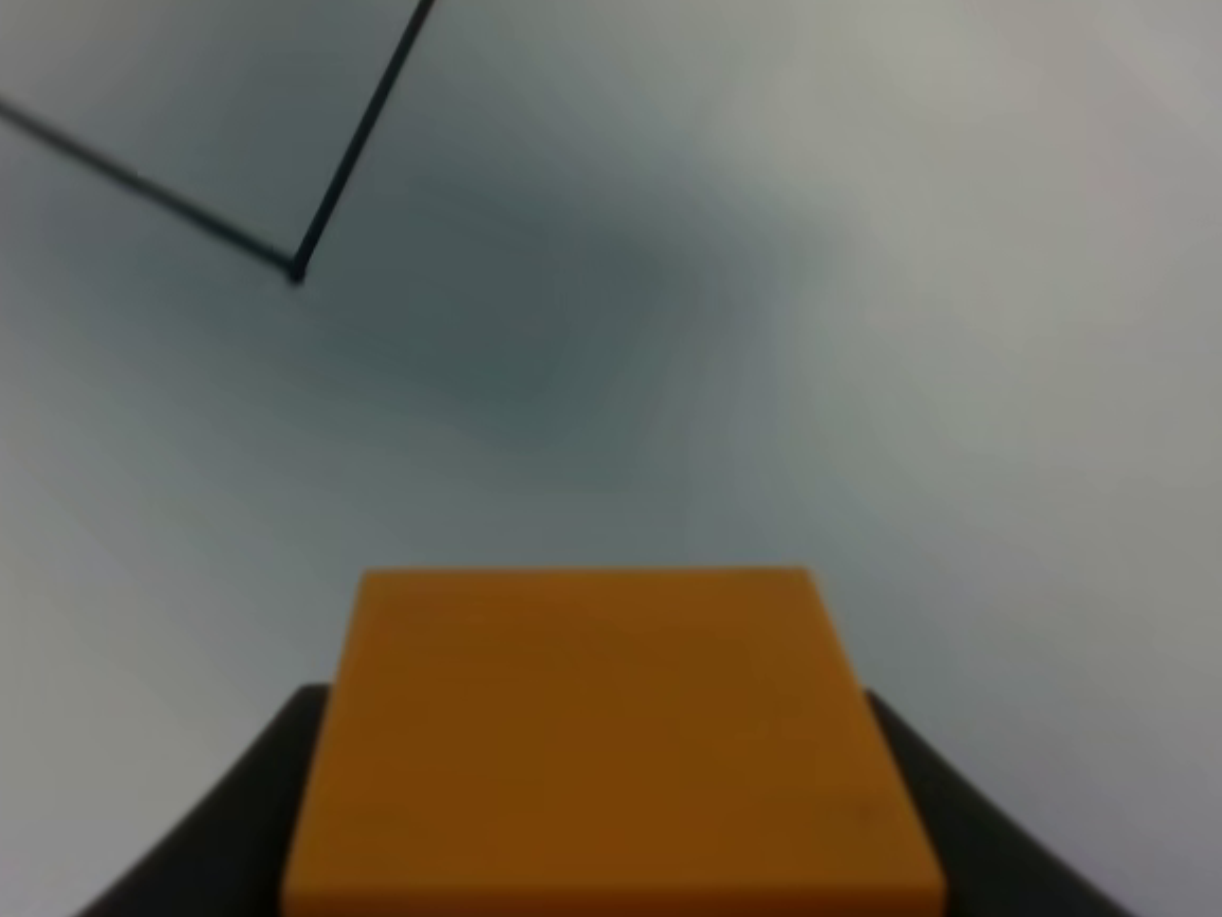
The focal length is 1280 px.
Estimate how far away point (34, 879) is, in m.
0.261
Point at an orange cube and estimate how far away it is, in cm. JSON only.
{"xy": [608, 754], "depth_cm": 9.5}
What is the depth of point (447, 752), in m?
0.095
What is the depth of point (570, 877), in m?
0.085
